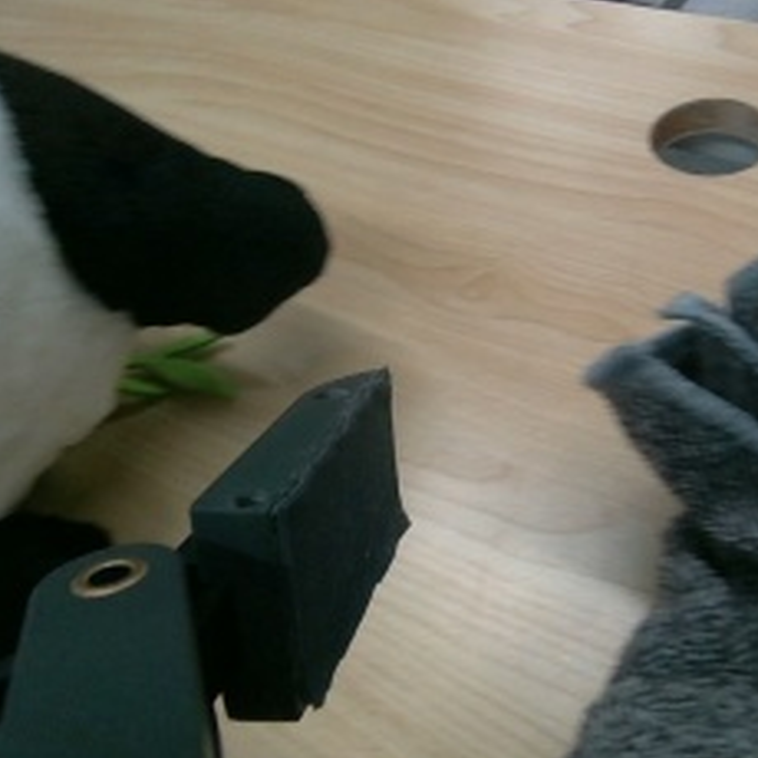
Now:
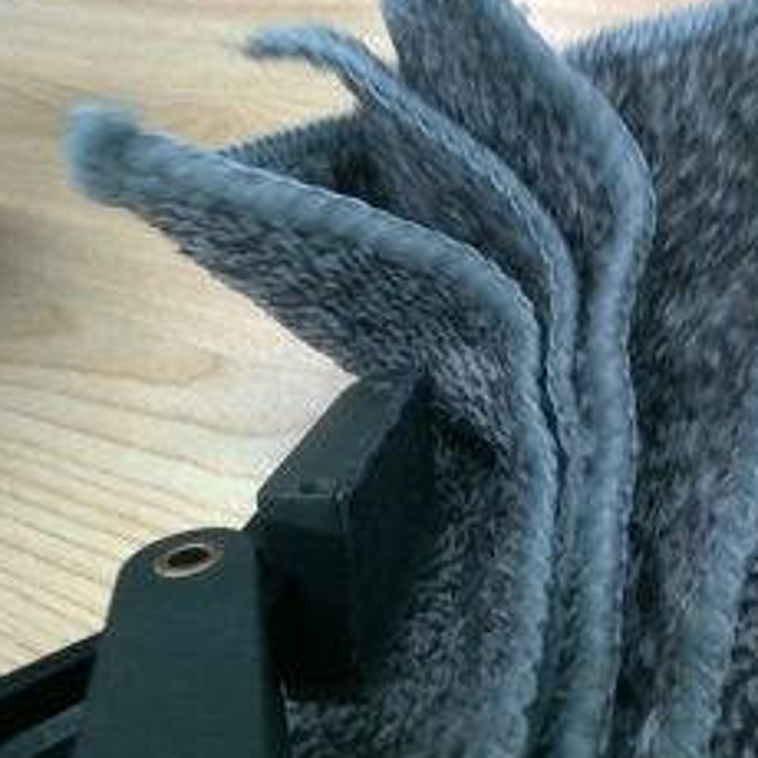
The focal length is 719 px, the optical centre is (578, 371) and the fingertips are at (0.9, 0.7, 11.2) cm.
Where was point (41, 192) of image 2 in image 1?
[343, 304]
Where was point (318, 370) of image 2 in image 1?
[590, 489]
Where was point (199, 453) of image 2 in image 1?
[499, 538]
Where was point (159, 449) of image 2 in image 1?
[466, 531]
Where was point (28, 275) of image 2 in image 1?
[338, 372]
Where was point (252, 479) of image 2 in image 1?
[544, 565]
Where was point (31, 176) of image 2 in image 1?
[334, 289]
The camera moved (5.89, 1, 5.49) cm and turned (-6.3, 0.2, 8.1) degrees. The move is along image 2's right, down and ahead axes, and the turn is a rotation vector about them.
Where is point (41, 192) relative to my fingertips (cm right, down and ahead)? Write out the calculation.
Same point in image 1: (343, 304)
Lens distortion: small
With the camera's turn undone = (343, 304) rotated by (6.3, -0.2, -8.1) degrees = (324, 258)
Parallax in x = 324 - 41 = 283 px
Pixels from centre = 324 - 578 = -254 px
Depth = (focal length × move right - pixels from centre × move ahead) / parallax = (719 × 5.89 - (-254) × 5.49) / 283 = (4234.91 - (-1394.46)) / 283 = 5629.37 / 283 = 19.9 cm
Right of the camera = (x - centre x) × depth / focal length = (41 - 578) × 19.9 / 719 = -14.9 cm
Down from the camera = (y - centre y) × depth / focal length = (192 - 371) × 19.9 / 719 = -5.0 cm
Offset = (right, down, depth) - fingertips = (-14.9, -5.0, 19.9) - (0.9, 0.7, 11.2) = (-15.8, -5.7, 8.7) cm
Would closing now pinch that exact spot? no
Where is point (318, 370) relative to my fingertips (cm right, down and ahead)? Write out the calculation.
Same point in image 1: (590, 489)
Lens distortion: small
With the camera's turn undone = (590, 489) rotated by (6.3, -0.2, -8.1) degrees = (598, 407)
Parallax in x = 598 - 318 = 280 px
Pixels from centre = 598 - 578 = 20 px
Depth = (focal length × move right - pixels from centre × move ahead) / parallax = (719 × 5.89 - 20 × 5.49) / 280 = (4234.91 - 109.8) / 280 = 4125.11 / 280 = 14.7 cm
Right of the camera = (x - centre x) × depth / focal length = (318 - 578) × 14.7 / 719 = -5.3 cm
Down from the camera = (y - centre y) × depth / focal length = (370 - 371) × 14.7 / 719 = 0.0 cm
Offset = (right, down, depth) - fingertips = (-5.3, 0.0, 14.7) - (0.9, 0.7, 11.2) = (-6.2, -0.7, 3.5) cm
Would closing now pinch that exact spot? no
